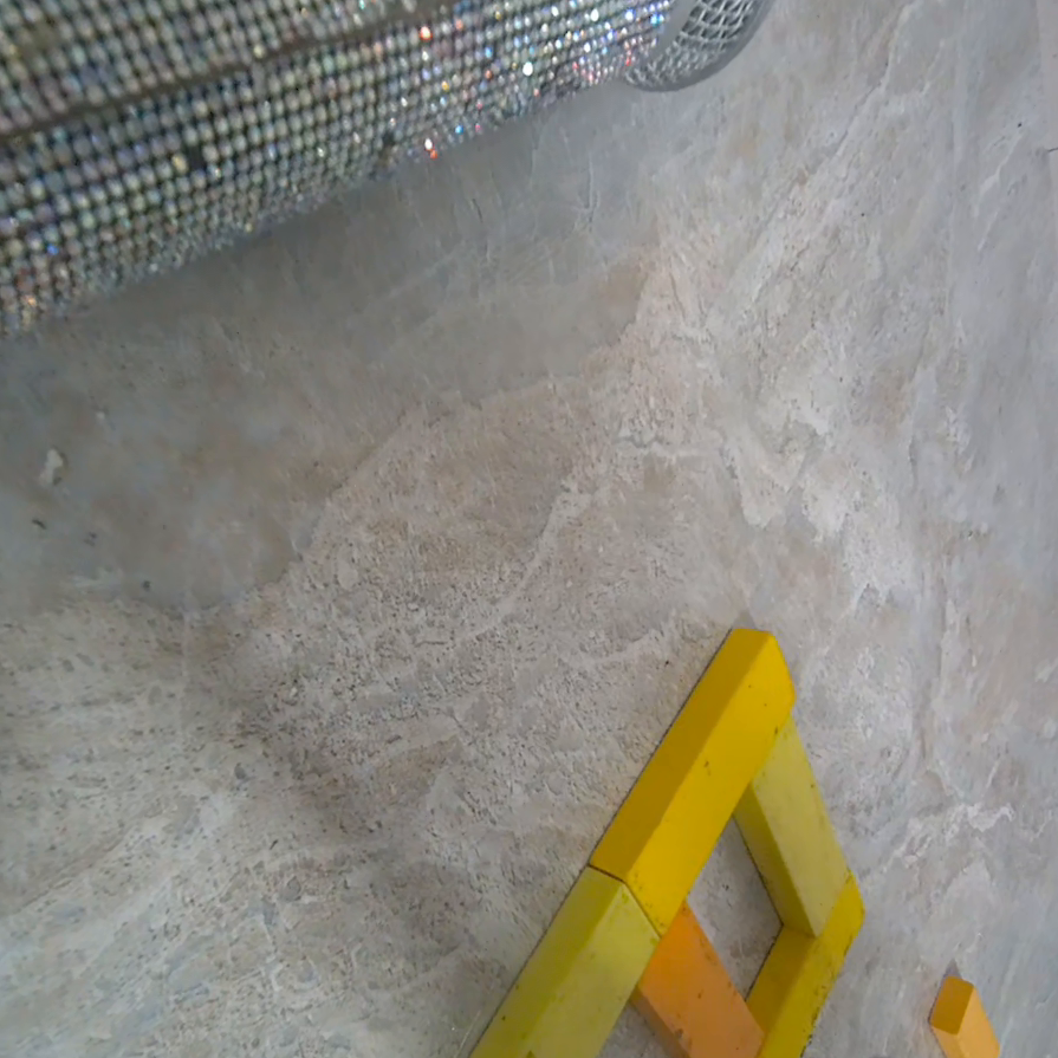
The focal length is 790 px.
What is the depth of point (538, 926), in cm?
21.1
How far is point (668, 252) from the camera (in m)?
0.208
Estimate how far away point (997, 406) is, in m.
0.374
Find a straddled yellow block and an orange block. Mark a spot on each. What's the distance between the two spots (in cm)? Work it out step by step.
Straddled yellow block: at (660, 838), depth: about 21.8 cm
Orange block: at (692, 1006), depth: about 24.2 cm
Gap in the image plane: about 5.6 cm
Depth gap = 24.2 - 21.8 = 2.4 cm
Distance = sqrt(gap in the image plane^2 + depth gap^2) = sqrt(5.6^2 + 2.4^2) = 6.1 cm
